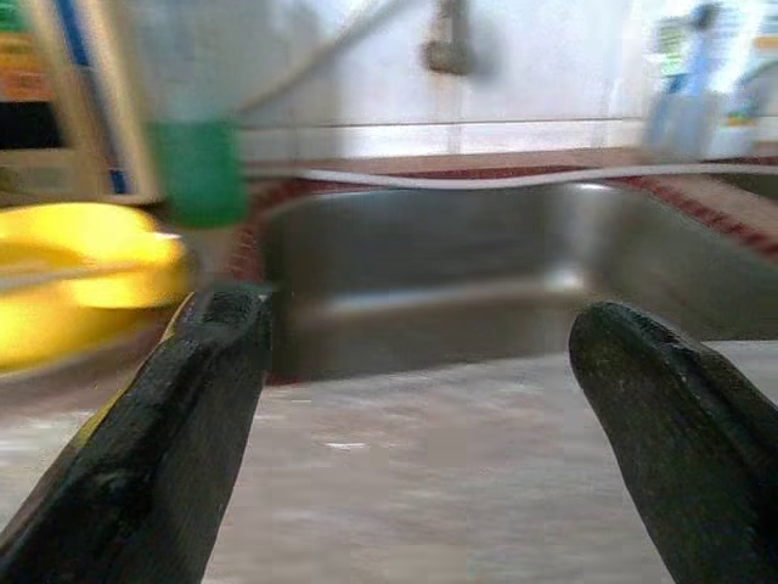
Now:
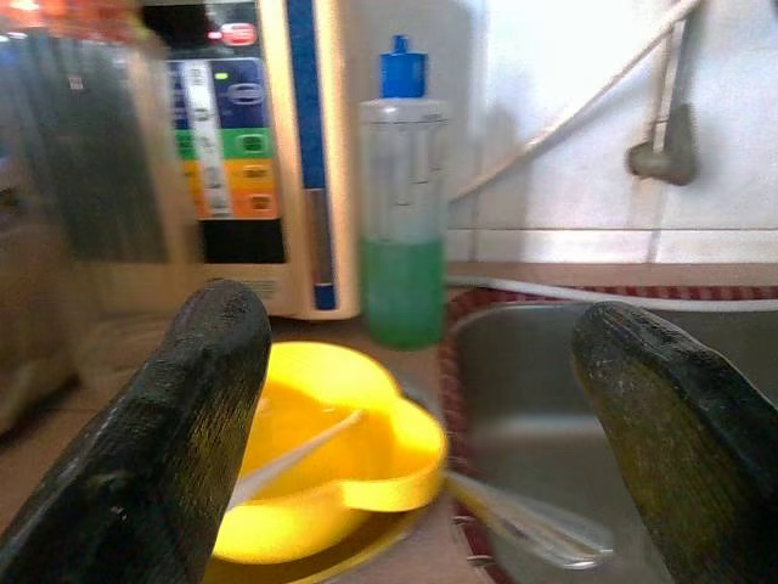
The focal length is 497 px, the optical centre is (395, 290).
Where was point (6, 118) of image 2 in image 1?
out of view
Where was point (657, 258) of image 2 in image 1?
[460, 150]
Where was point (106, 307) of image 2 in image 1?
out of view
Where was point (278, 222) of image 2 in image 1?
[49, 102]
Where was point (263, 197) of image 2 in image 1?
[27, 76]
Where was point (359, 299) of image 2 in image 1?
[158, 185]
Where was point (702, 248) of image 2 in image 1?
[497, 139]
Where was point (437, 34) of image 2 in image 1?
out of view
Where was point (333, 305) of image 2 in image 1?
[130, 190]
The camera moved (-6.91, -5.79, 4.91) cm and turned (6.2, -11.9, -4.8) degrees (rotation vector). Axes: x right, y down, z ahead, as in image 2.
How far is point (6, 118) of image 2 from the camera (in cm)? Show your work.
In image 1: out of view, so can't triangulate
Depth by eye ≈ 24.5 cm
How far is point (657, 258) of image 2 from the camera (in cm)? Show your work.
In image 1: (460, 150)
Lens distortion: small
Corrected for the turn = (460, 150) rotated by (-6.2, 11.9, 4.8) degrees = (576, 211)
Shift in x = 576 − 657 = -81 px
Pixels from centre = 576 − 395 = 181 px
Depth = (focal length × move right − pixels from centre × move ahead) / shift = (497 × (-6.91) − 181 × 4.91) / (-81) = (-3434.27 − 888.71) / (-81) = -4322.98 / (-81) = 53.4 cm
